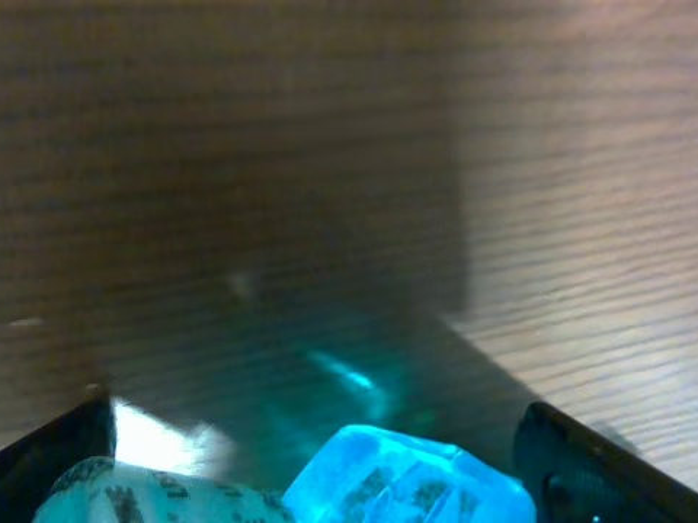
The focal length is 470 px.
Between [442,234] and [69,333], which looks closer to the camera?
[69,333]

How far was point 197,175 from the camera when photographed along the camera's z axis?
8.4 centimetres

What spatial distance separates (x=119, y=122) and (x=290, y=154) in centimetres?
3.0

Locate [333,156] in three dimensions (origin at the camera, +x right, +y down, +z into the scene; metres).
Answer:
(-0.003, -0.020, 0.091)

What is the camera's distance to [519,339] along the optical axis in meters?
0.124

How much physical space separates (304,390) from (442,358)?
3.5 cm

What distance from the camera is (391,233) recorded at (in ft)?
0.332

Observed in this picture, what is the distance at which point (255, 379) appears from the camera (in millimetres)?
101

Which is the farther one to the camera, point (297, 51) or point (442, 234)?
point (442, 234)

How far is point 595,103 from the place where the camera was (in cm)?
10.9

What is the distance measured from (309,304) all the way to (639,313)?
9.6 cm

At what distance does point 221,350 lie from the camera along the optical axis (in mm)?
96

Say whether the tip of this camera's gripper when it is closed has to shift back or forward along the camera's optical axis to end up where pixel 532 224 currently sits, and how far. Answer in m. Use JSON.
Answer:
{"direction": "forward", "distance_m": 0.018}

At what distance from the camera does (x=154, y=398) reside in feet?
0.308

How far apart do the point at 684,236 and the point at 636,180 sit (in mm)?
26

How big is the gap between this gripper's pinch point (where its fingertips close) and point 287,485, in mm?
28

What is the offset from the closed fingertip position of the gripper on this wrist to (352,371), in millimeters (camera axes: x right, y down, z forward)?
(10, -9, 15)

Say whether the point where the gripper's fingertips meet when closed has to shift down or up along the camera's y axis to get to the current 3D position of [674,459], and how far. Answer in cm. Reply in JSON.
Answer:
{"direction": "down", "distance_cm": 3.3}

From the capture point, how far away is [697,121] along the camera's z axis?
0.121m

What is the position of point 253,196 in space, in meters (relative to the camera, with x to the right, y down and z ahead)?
(-0.018, -0.012, 0.089)

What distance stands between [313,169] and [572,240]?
0.224ft

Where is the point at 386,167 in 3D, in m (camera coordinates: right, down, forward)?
(0.007, -0.019, 0.096)

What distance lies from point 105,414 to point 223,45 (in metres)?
0.074

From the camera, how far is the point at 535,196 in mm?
111
